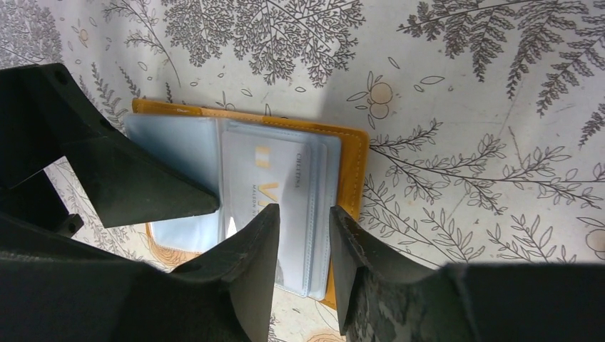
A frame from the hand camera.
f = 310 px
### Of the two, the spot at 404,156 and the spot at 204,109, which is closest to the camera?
spot at 404,156

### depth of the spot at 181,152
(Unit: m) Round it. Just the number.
0.19

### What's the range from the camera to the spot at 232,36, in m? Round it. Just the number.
0.17

